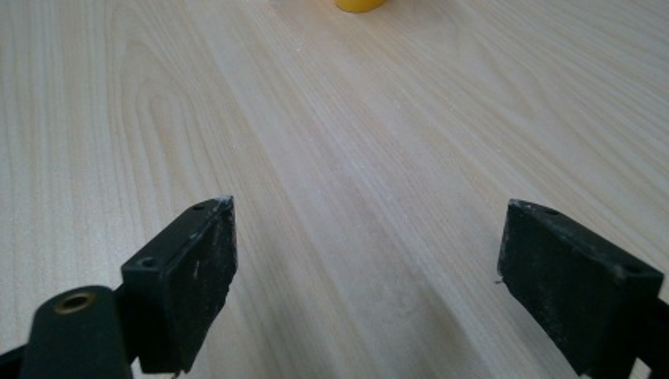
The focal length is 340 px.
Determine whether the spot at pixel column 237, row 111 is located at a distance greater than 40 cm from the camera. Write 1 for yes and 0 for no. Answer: 0
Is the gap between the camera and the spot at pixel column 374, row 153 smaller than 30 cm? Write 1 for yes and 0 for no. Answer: 1
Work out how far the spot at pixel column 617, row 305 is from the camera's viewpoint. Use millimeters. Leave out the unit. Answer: 63
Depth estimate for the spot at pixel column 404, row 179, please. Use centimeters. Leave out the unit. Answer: 14.9
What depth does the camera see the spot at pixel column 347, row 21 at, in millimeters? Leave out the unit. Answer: 215
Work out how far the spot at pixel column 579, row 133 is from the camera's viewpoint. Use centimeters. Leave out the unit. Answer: 17.1
